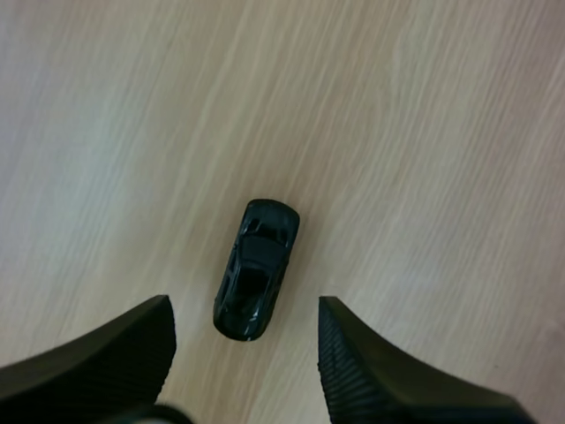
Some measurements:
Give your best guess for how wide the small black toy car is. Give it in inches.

1.0 in

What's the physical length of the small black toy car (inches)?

2.7 in

